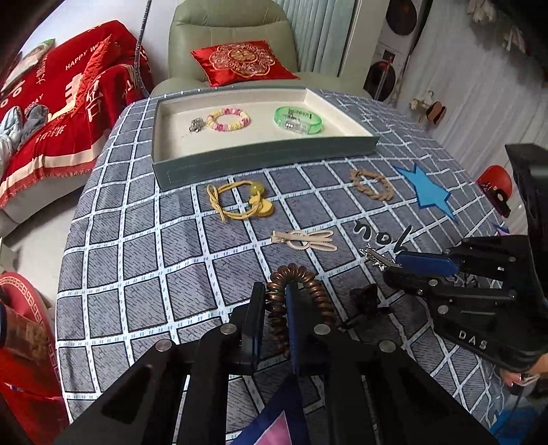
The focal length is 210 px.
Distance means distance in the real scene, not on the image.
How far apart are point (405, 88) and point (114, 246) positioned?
2.741 m

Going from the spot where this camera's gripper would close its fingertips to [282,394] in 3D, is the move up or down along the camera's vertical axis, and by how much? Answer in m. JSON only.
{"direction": "down", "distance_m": 0.065}

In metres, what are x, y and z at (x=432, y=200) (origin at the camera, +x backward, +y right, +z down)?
(-0.247, 0.229, -0.049)

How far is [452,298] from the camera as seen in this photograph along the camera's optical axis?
0.094 meters

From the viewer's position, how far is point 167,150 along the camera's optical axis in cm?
22.2

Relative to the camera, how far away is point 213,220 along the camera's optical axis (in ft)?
0.572

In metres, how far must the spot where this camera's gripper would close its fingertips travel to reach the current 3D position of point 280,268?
0.014

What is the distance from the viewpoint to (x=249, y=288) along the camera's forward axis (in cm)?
14.5

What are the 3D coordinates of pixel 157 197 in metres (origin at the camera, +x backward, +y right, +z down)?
(-0.183, -0.117, -0.036)

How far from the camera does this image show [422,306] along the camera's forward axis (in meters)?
0.149

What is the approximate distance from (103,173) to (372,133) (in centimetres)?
37.0

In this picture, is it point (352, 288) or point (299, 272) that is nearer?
point (299, 272)

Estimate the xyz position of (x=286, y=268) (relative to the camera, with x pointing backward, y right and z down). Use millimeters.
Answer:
(-134, 7, 22)

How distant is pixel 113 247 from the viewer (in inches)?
5.73

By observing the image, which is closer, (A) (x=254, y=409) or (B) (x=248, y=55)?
(A) (x=254, y=409)

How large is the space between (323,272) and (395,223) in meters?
0.111

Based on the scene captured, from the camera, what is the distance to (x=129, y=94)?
51.7 cm

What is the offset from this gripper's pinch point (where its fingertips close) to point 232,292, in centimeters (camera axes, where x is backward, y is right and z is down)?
(-1.1, -3.1, 0.6)

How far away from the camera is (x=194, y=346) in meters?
0.069

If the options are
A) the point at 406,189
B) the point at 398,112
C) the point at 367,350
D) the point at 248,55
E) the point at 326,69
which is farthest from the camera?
the point at 326,69

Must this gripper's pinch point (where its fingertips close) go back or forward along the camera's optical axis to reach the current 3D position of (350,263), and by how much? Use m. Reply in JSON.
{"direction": "forward", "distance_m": 0.037}

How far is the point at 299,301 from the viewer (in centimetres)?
9.6

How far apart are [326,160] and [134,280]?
0.245 meters

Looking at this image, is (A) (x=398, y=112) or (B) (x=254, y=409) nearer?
(B) (x=254, y=409)

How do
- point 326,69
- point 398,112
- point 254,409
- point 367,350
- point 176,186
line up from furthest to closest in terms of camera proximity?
point 326,69 > point 398,112 > point 176,186 > point 254,409 > point 367,350

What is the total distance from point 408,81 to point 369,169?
2473 millimetres

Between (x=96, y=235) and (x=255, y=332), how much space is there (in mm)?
180
